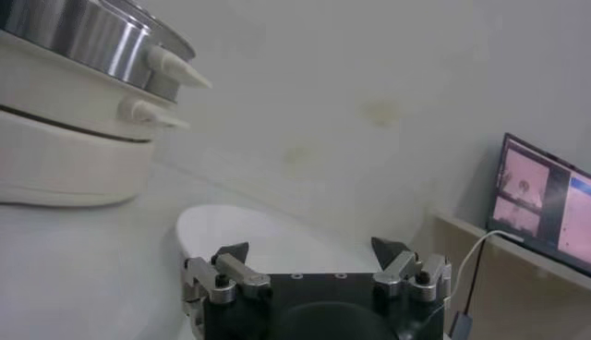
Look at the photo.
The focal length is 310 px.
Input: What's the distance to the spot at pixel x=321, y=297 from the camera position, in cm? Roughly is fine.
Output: 15 centimetres
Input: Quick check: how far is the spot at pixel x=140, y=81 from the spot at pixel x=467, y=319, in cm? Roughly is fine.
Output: 62 centimetres
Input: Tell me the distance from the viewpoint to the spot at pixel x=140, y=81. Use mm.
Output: 321 millimetres
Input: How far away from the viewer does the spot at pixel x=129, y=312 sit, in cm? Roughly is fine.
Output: 22 centimetres
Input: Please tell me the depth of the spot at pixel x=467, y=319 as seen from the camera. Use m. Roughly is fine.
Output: 0.53 metres
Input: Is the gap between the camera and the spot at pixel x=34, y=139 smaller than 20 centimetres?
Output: No
